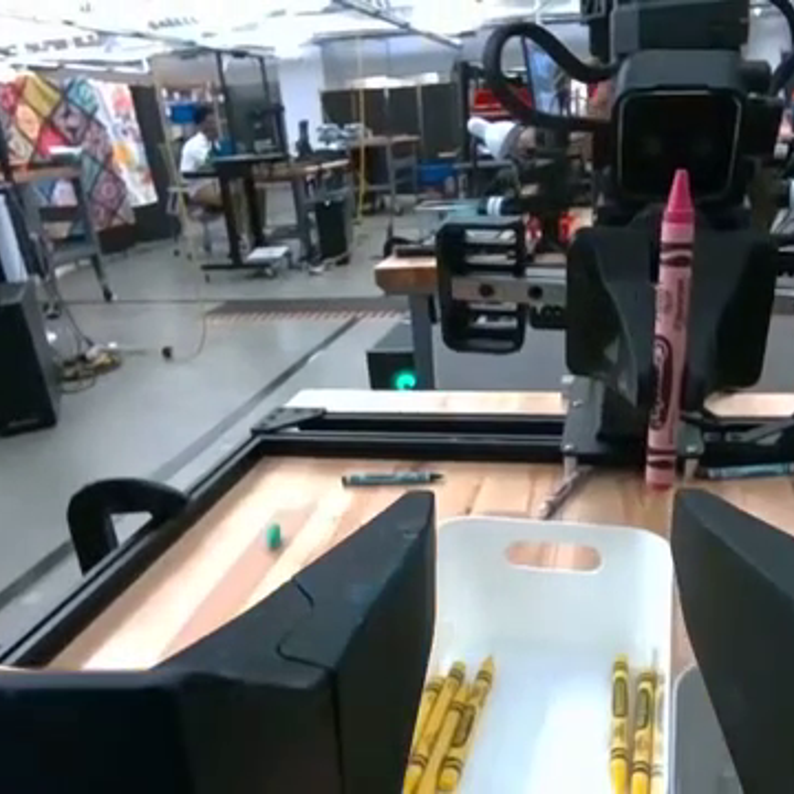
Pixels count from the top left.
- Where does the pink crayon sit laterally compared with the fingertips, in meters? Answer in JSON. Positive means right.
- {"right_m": 0.041}
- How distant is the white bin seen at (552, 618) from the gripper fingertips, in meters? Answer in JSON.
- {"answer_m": 0.351}
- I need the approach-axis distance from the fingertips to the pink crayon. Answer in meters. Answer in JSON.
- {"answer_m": 0.111}
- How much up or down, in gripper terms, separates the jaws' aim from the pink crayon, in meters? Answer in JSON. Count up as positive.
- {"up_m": 0.028}
